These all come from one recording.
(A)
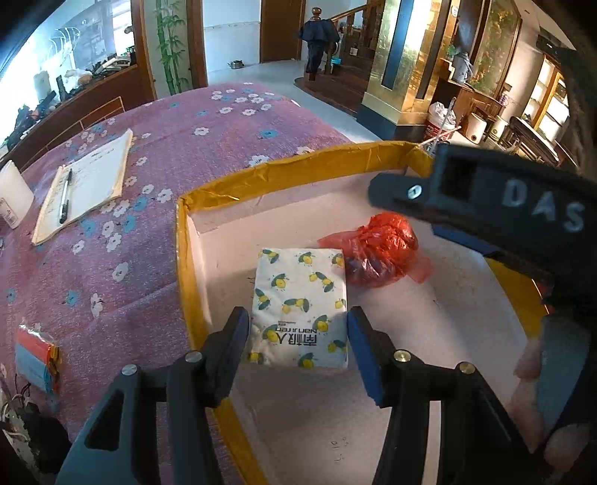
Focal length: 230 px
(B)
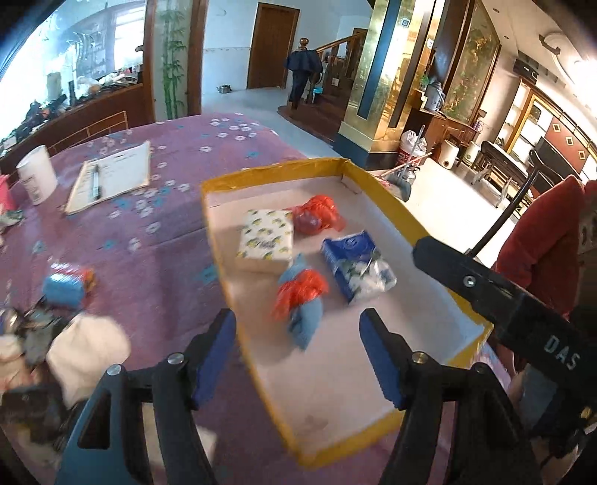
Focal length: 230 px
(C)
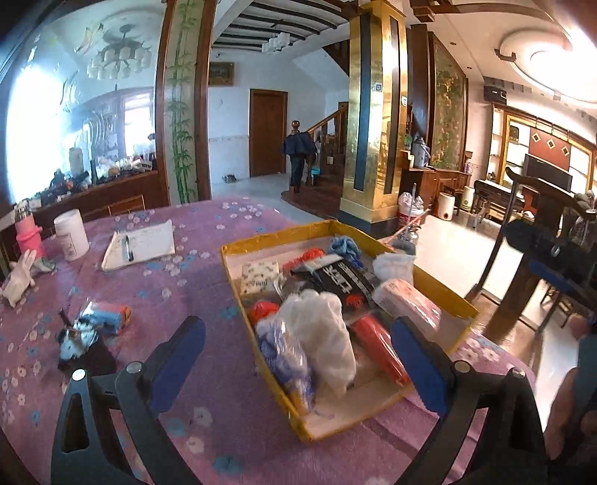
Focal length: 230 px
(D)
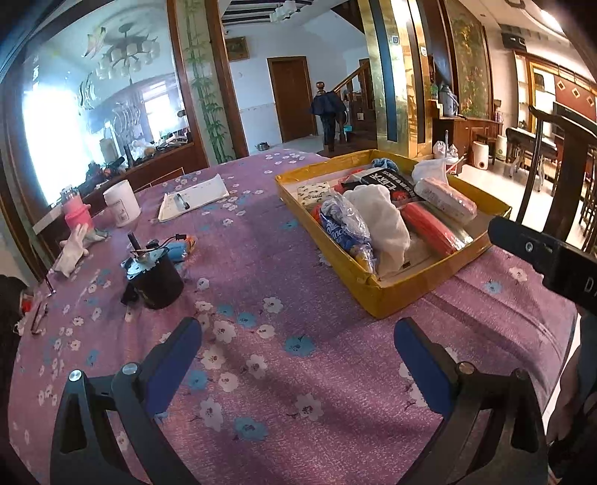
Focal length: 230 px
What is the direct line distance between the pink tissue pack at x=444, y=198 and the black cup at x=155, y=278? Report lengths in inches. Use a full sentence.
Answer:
The straight-line distance between the pink tissue pack at x=444, y=198 and the black cup at x=155, y=278 is 13.1 inches.
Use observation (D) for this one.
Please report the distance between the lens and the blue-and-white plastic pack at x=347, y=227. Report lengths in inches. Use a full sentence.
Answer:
From the lens, the blue-and-white plastic pack at x=347, y=227 is about 7.5 inches away.
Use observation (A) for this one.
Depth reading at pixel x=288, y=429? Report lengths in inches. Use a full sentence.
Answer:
In camera coordinates, pixel x=288, y=429 has a depth of 4.1 inches.
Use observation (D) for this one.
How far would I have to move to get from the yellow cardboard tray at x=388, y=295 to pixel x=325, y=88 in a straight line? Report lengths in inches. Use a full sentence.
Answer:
Measured in 3D, the distance from the yellow cardboard tray at x=388, y=295 to pixel x=325, y=88 is 220.3 inches.
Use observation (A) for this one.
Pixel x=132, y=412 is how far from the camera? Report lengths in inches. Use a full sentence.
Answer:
Measured from the camera, pixel x=132, y=412 is 1.6 inches away.
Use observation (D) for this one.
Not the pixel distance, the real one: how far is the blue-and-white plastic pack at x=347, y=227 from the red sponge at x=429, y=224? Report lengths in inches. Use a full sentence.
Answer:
Measured point to point, the blue-and-white plastic pack at x=347, y=227 and the red sponge at x=429, y=224 are 3.8 inches apart.
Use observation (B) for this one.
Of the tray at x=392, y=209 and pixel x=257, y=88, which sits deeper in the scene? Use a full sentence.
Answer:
Between the tray at x=392, y=209 and pixel x=257, y=88, the one lying at greater depth is pixel x=257, y=88.
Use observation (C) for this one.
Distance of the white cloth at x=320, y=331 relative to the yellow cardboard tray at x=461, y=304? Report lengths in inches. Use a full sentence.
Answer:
Between the yellow cardboard tray at x=461, y=304 and the white cloth at x=320, y=331, the distance is 7.4 inches.
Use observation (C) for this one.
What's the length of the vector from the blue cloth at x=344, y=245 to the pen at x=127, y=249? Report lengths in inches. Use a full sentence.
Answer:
Measured point to point, the blue cloth at x=344, y=245 and the pen at x=127, y=249 are 17.6 inches apart.
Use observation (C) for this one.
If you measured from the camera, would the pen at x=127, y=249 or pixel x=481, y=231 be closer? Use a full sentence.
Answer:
Comparing the pen at x=127, y=249 and pixel x=481, y=231, the smaller distance from the camera belongs to the pen at x=127, y=249.
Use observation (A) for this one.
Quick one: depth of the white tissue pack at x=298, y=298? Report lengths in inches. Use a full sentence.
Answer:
The white tissue pack at x=298, y=298 has a depth from the camera of 4.8 inches.
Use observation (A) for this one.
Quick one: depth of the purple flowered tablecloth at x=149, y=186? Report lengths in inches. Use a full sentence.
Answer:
The scene depth at the purple flowered tablecloth at x=149, y=186 is 8.4 inches.
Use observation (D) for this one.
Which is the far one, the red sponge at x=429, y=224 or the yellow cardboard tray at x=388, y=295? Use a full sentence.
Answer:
Between the red sponge at x=429, y=224 and the yellow cardboard tray at x=388, y=295, the one lying at greater depth is the red sponge.
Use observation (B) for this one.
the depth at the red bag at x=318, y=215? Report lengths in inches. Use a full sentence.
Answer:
The depth of the red bag at x=318, y=215 is 10.3 inches.
